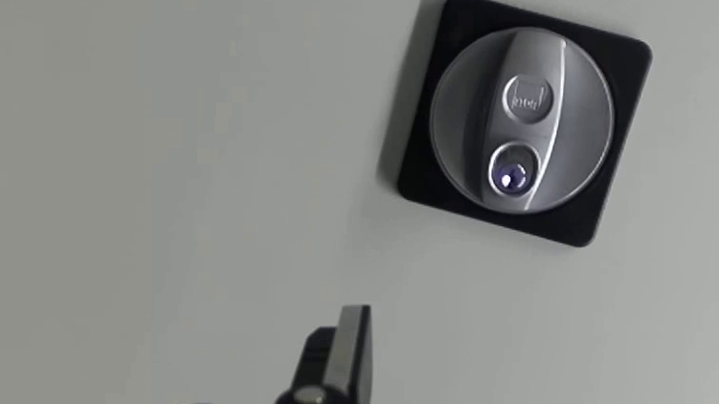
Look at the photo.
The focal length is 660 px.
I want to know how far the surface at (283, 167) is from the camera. about 28.9 cm
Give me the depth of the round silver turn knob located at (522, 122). about 25.7 cm
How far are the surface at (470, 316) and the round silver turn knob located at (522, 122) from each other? about 8.8 cm
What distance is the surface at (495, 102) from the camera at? about 25.9 cm
